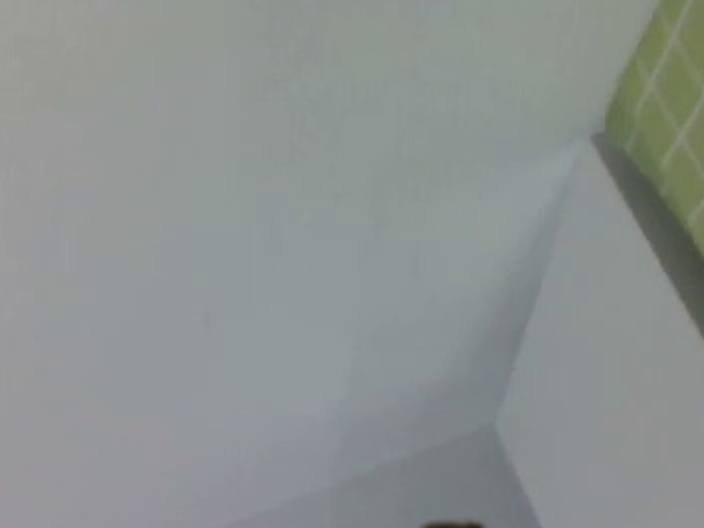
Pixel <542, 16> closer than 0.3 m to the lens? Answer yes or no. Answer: no
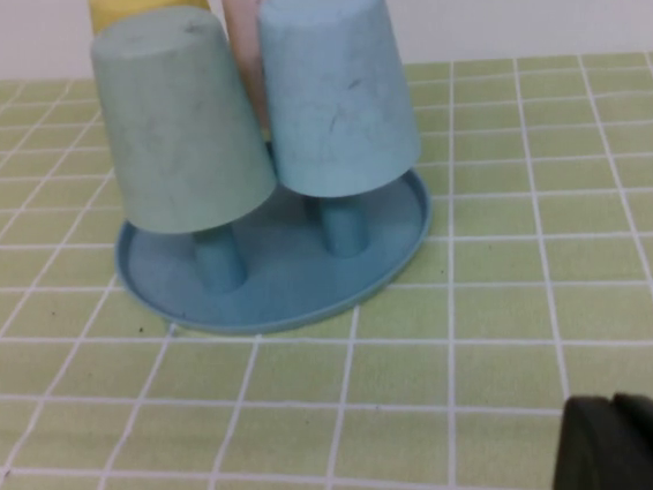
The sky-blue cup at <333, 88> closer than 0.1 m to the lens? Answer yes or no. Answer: no
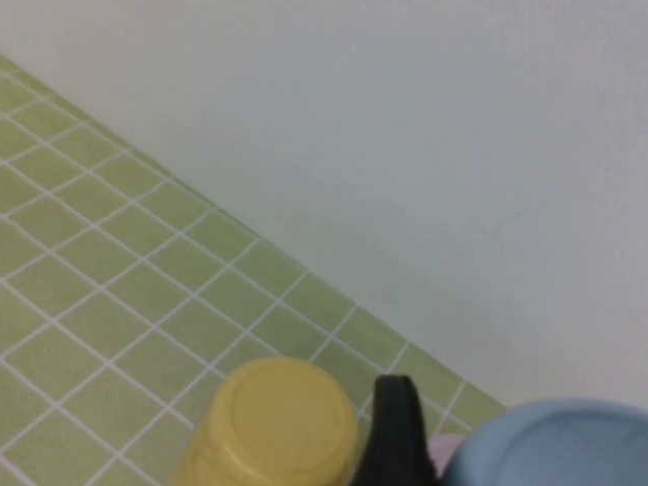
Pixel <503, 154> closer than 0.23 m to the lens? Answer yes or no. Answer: no
